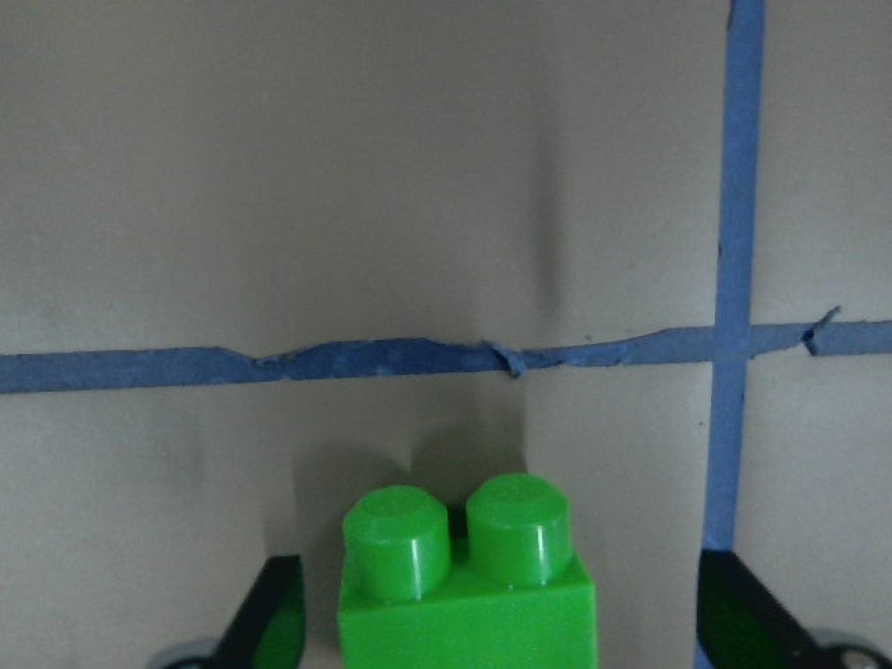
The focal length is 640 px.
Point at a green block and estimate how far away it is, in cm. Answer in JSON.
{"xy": [506, 602], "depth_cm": 15.6}
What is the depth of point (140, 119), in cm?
15.6
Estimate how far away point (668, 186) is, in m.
0.170
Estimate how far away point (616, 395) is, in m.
0.181
